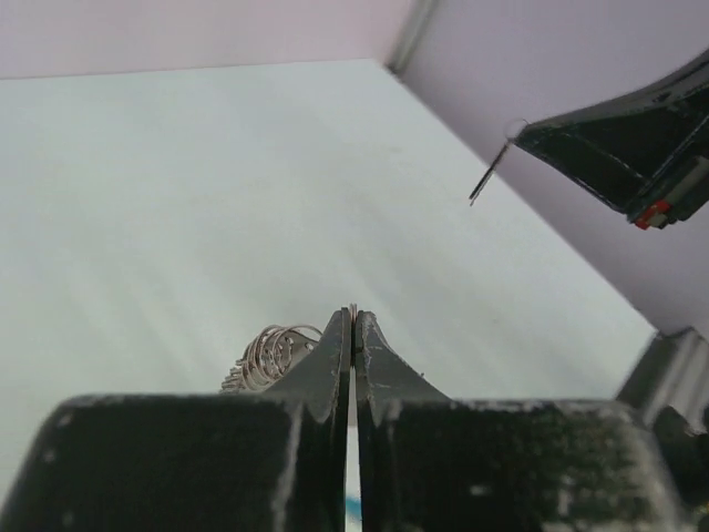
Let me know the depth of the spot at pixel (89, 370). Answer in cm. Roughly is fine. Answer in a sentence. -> The spot at pixel (89, 370) has a depth from the camera of 33 centimetres.
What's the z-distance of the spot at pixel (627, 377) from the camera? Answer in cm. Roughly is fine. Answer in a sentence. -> The distance between the lens and the spot at pixel (627, 377) is 57 centimetres.
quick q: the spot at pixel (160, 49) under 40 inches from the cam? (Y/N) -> Y
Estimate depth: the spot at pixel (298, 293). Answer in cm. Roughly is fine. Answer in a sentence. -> From the lens, the spot at pixel (298, 293) is about 45 centimetres away.
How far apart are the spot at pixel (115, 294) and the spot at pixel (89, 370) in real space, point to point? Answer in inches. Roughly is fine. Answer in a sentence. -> As the crow flies, the spot at pixel (115, 294) to the spot at pixel (89, 370) is 3 inches.
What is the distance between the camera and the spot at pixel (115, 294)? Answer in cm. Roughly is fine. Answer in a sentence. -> The depth of the spot at pixel (115, 294) is 37 centimetres.
